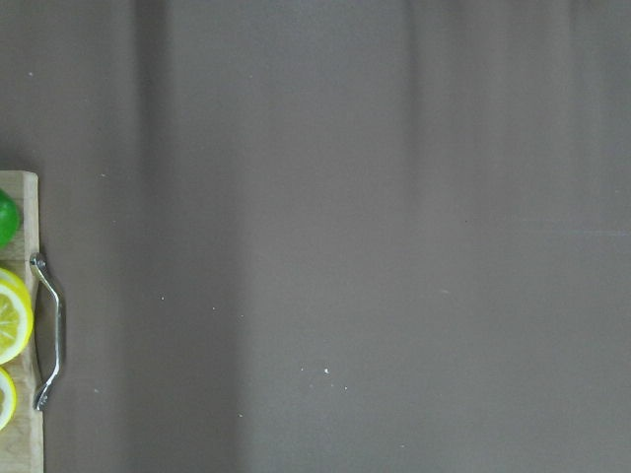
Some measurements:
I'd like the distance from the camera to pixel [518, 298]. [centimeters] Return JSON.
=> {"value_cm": 34.6}
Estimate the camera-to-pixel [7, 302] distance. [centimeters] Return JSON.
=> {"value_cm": 31.4}
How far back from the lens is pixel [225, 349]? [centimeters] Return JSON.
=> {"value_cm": 34.8}
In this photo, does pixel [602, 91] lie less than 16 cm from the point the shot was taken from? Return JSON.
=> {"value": false}
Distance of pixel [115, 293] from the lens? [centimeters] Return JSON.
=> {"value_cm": 34.6}
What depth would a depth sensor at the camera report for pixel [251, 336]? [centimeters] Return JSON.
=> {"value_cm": 34.8}
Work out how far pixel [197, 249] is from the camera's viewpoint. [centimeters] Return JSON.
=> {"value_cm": 34.5}
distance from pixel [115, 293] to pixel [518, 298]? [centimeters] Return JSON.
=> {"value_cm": 30.5}
